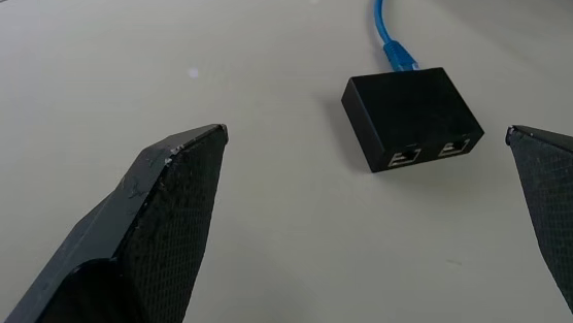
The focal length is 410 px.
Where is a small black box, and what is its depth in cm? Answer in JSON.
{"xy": [410, 118], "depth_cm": 18.2}
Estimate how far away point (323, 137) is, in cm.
18.1
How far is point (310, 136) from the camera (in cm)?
18.0
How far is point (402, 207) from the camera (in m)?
0.166
